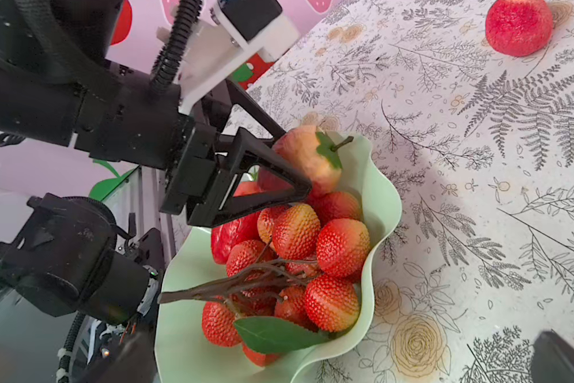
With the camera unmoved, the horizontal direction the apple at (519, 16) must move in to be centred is left.
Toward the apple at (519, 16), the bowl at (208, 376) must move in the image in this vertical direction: up.
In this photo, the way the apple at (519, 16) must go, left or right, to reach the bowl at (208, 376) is left.
